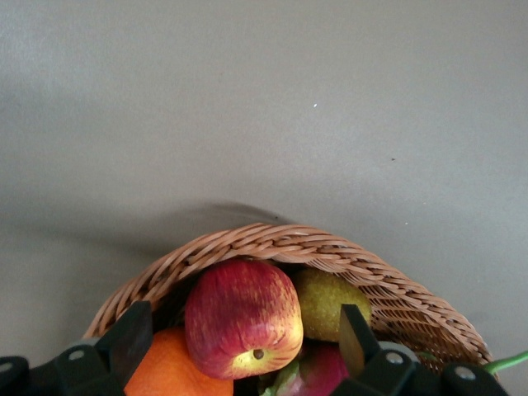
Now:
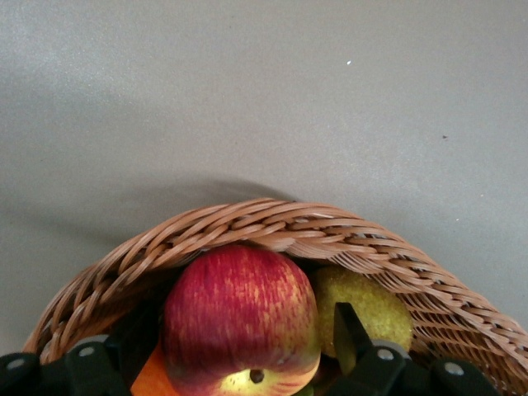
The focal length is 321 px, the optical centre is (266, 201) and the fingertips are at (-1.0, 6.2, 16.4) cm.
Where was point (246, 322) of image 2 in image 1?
[250, 316]
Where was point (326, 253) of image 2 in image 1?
[303, 259]
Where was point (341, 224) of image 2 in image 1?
[314, 239]
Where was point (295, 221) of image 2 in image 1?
[280, 238]
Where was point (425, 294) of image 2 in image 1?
[379, 285]
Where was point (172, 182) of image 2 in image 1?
[177, 207]
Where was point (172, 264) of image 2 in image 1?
[189, 277]
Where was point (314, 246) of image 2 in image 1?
[294, 256]
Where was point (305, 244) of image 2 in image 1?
[288, 254]
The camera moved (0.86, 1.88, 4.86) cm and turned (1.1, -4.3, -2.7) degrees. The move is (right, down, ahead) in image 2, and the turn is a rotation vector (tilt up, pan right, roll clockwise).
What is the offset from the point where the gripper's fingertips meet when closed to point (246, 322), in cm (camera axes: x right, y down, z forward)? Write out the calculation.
Match in image 1: (250, 316)
Lens distortion: small
With the camera's turn undone = (250, 316) rotated by (-1.1, 4.3, 2.7) degrees = (268, 322)
Shift in x = 268 - 246 = 22 px
Pixels from centre = 268 - 266 = 2 px
Depth = (focal length * move right - pixels from centre * move ahead) / shift = (321 * 0.86 - 2 * 4.86) / 22 = (276.06 - 9.72) / 22 = 266.34 / 22 = 12.1 cm
Right of the camera = (x - centre x) * depth / focal length = (246 - 266) * 12.1 / 321 = -0.8 cm
Down from the camera = (y - centre y) * depth / focal length = (322 - 201) * 12.1 / 321 = 4.6 cm
Offset = (right, down, depth) - fingertips = (-0.8, 4.6, 12.1) - (-1.0, 6.2, 16.4) = (0.2, -1.6, -4.3) cm
Between the fingers? no
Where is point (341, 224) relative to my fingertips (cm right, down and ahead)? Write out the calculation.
Match in image 1: (314, 239)
Lens distortion: small
With the camera's turn undone = (314, 239) rotated by (-1.1, 4.3, 2.7) degrees = (337, 249)
Shift in y = 249 - 224 = 25 px
Pixels from centre = 249 - 201 = 48 px
Depth = (focal length * move down - pixels from centre * move ahead) / shift = (321 * 1.88 - 48 * 4.86) / 25 = (603.48 - 233.28) / 25 = 370.2 / 25 = 14.8 cm
Right of the camera = (x - centre x) * depth / focal length = (341 - 266) * 14.8 / 321 = 3.5 cm
Down from the camera = (y - centre y) * depth / focal length = (224 - 201) * 14.8 / 321 = 1.1 cm
Offset = (right, down, depth) - fingertips = (3.5, 1.1, 14.8) - (-1.0, 6.2, 16.4) = (4.5, -5.1, -1.6) cm
Between the fingers? no
